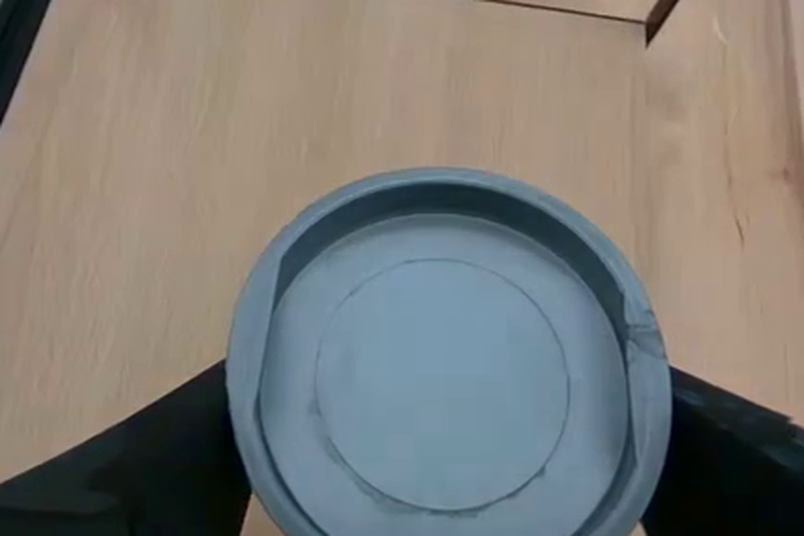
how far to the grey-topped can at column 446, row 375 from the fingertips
1.3 cm
